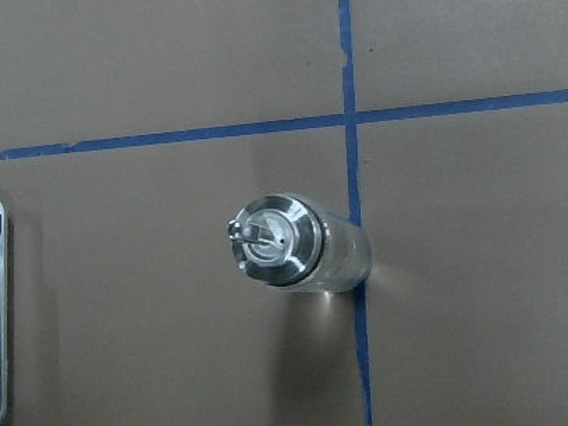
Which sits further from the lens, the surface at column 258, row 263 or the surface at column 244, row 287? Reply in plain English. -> The surface at column 244, row 287 is further away.
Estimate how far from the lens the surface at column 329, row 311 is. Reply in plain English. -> 52.0 centimetres from the camera.
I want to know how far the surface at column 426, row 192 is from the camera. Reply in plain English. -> The depth is 50.8 centimetres.
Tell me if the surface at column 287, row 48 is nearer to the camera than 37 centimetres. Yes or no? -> no
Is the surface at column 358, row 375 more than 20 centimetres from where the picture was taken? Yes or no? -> yes
